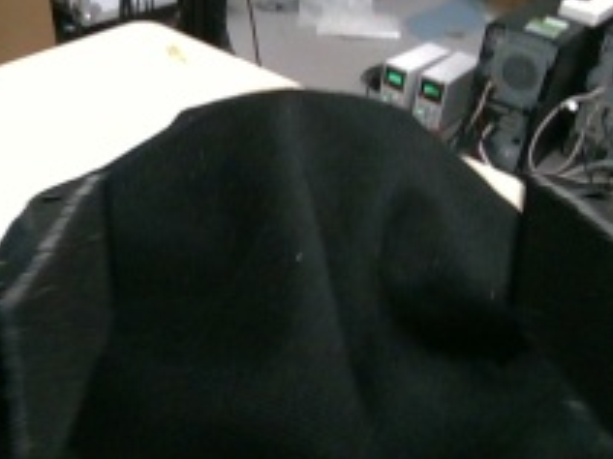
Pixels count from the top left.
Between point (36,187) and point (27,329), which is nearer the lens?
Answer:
point (27,329)
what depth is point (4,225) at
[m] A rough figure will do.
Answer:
0.33
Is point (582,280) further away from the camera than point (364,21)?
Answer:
no
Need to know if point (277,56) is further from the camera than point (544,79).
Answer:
yes
